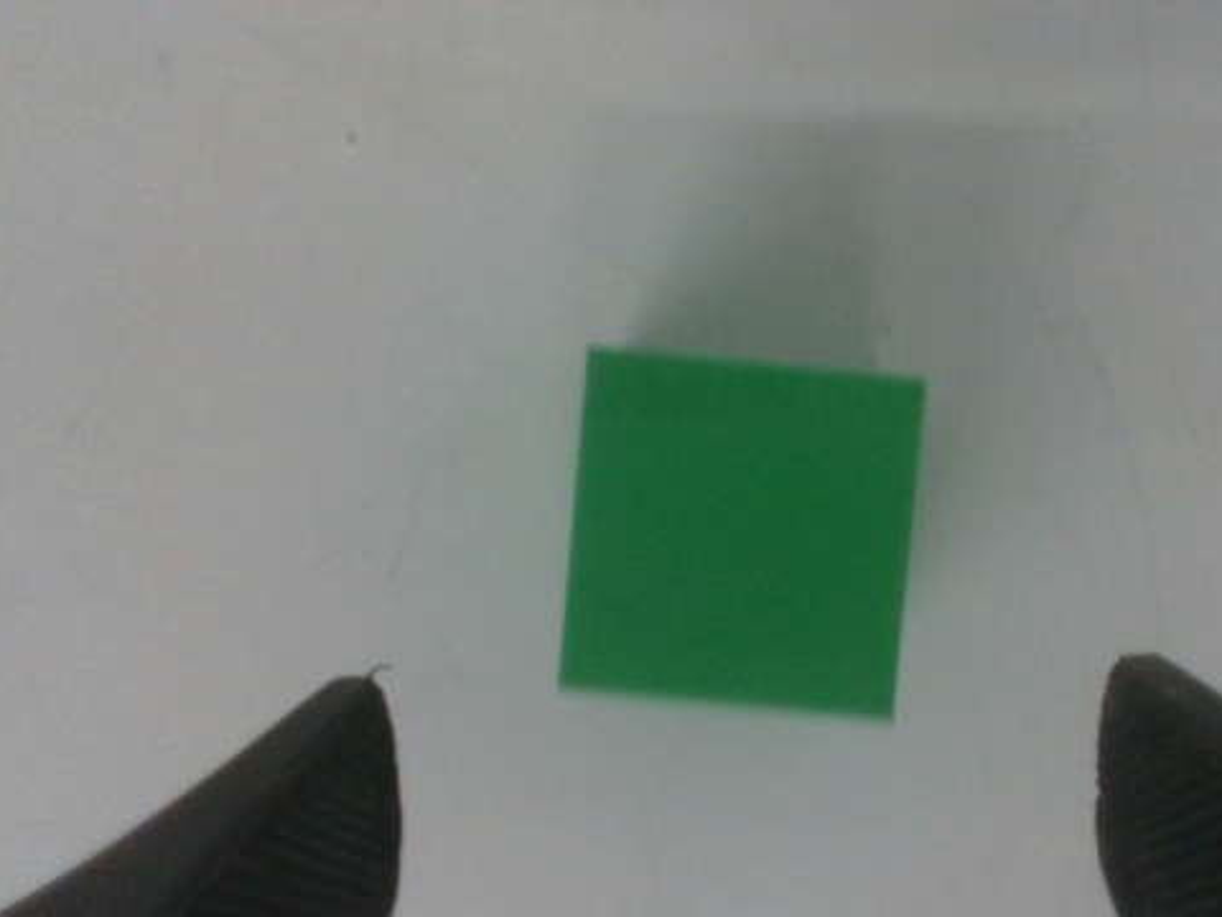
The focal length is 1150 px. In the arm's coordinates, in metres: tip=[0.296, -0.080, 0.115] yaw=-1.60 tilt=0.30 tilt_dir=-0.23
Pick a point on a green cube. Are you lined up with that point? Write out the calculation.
Green cube: at (747, 533)
Spot straight below the gripper: (715, 644)
Error right in the image ~ 0.006 m
Error up in the image ~ 0.017 m
Image right, in the arm's axes = (cos(yaw), sin(yaw)) = (cos(-1.60), sin(-1.60)) = (-0.029, -1.000)
Image up, in the arm's axes = (-sin(yaw), cos(yaw)) = (1.000, -0.029)
Move = error right * image right + error up * image up = 0.006 * (-0.029, -1.000) + 0.017 * (1.000, -0.029) = (0.017, -0.006) m
Target = tip + move = (0.296, -0.080) + (0.017, -0.006) = (0.313, -0.086) m
Length of the move = sqrt(0.017**2 + (-0.006)**2) = 0.018 m
Lined up (within 0.02 m)? 0.018 < 0.02, so yes
